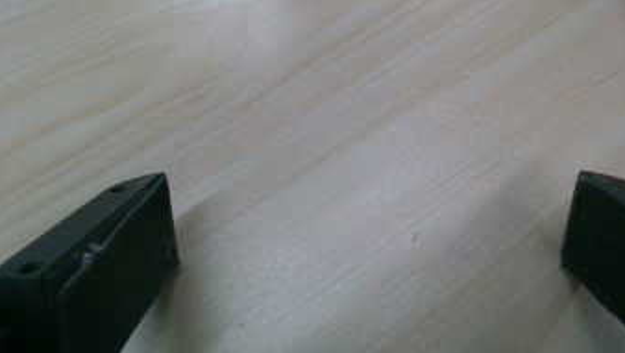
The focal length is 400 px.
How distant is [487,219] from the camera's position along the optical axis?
10.3 centimetres

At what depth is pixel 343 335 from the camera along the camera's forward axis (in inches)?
3.66

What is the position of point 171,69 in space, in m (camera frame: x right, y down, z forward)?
(-0.044, -0.034, 0.126)

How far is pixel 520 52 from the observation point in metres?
0.124

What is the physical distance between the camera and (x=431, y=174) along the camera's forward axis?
108mm

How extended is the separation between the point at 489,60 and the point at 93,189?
0.401 feet

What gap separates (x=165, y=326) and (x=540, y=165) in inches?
4.14

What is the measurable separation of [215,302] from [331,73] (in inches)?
2.87

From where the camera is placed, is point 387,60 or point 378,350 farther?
point 387,60

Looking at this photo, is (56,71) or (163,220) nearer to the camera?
(163,220)

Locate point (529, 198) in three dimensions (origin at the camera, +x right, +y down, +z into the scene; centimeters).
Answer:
(5.8, 0.6, 10.5)

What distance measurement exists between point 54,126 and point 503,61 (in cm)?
13.7

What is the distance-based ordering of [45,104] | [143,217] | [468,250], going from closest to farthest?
[143,217]
[468,250]
[45,104]

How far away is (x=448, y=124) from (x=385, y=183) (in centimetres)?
2.7

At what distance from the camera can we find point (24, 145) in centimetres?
11.6

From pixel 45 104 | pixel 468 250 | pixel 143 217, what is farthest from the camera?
pixel 45 104

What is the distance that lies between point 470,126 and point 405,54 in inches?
1.23

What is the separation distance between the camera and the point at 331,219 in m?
0.104

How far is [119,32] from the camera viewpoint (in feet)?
0.435

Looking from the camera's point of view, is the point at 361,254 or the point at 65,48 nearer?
the point at 361,254

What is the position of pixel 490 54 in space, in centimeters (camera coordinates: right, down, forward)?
(5.7, -3.9, 12.4)

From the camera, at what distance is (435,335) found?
0.303ft

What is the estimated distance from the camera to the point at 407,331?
0.093 metres
